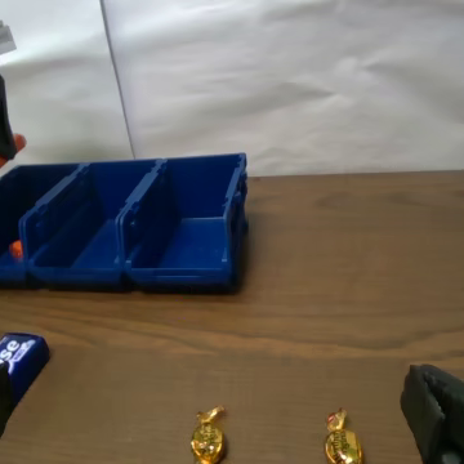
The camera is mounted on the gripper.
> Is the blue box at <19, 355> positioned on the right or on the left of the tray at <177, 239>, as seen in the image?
left
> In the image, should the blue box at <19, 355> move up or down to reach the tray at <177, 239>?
up
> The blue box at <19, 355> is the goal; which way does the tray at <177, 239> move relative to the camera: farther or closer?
closer
